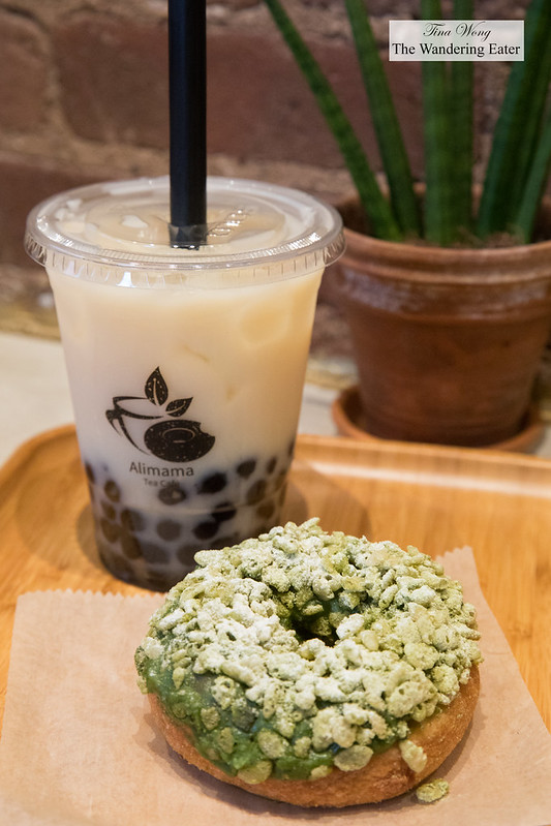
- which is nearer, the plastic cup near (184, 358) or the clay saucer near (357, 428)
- The plastic cup.
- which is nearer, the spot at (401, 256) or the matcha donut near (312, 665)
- The matcha donut near (312, 665).
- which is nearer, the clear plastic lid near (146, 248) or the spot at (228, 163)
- The clear plastic lid near (146, 248).
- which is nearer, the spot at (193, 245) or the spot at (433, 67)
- The spot at (193, 245).
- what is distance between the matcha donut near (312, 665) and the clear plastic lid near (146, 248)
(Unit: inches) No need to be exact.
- Estimated: 5 inches.
